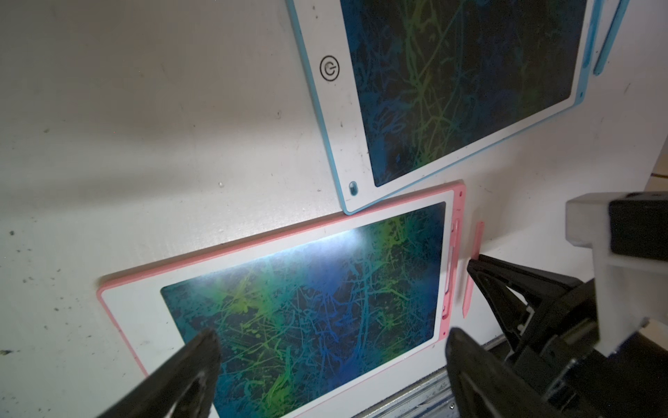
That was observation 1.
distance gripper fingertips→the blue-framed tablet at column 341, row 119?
127 mm

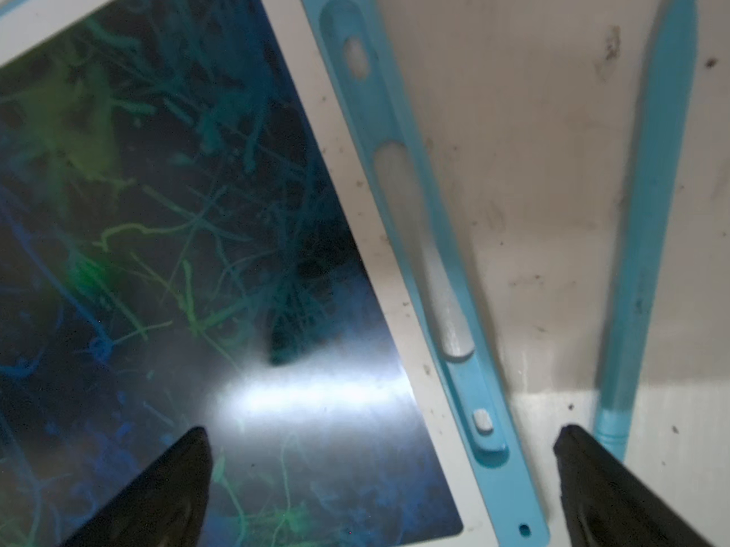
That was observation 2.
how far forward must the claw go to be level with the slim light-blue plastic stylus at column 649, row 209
22 mm

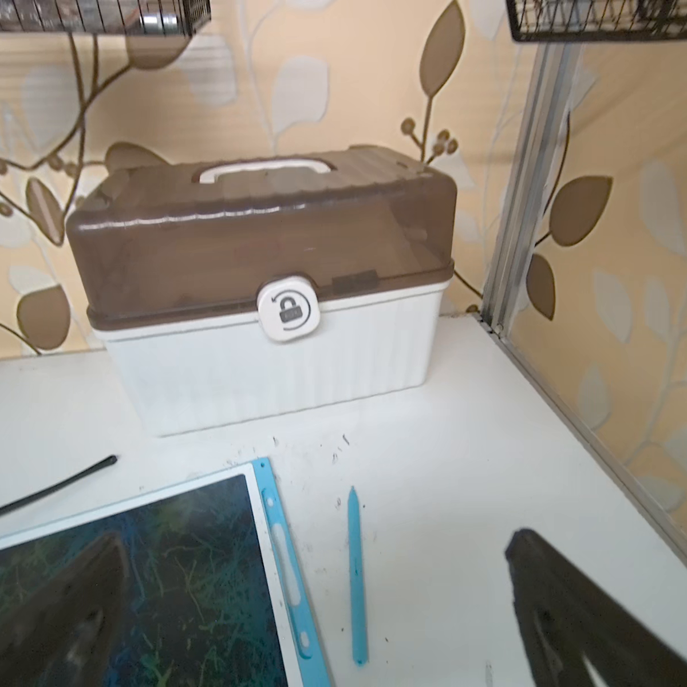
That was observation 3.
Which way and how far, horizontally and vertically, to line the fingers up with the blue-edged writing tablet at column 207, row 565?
left 76 mm and down 181 mm

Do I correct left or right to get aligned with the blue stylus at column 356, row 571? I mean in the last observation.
right

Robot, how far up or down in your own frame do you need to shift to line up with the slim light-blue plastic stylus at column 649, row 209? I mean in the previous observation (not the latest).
up 53 mm

